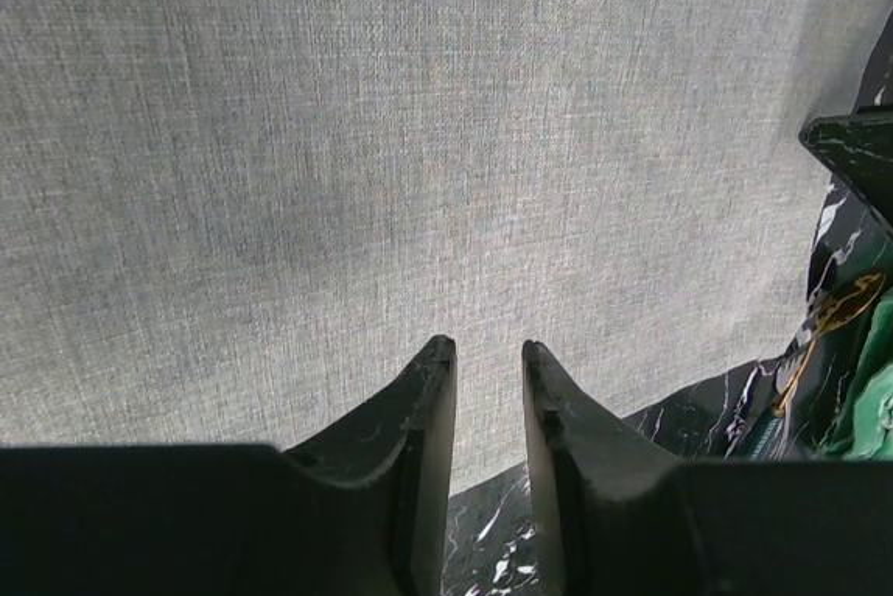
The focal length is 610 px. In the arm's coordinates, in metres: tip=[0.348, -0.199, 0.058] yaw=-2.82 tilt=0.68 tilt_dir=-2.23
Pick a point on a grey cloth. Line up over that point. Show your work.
Grey cloth: pixel (319, 131)
Going straight down, the gripper lands at: (407, 274)
Offset right in the picture ≈ -0.022 m
Offset up in the picture ≈ 0.046 m
Picture right, in the arm's axes = (cos(yaw), sin(yaw)) = (cos(-2.82), sin(-2.82)) = (-0.949, -0.316)
Picture up, in the arm's axes = (-sin(yaw), cos(yaw)) = (0.316, -0.949)
Move = offset right × picture right + offset up × picture up = -0.022 × (-0.949, -0.316) + 0.046 × (0.316, -0.949) = (0.035, -0.037) m
Goal = tip + move = (0.348, -0.199) + (0.035, -0.037) = (0.383, -0.236) m
Length of the move = √(0.035² + (-0.037)²) = 0.051 m
Already lined up (within 0.02 m)? 0.051 ≥ 0.02, so no
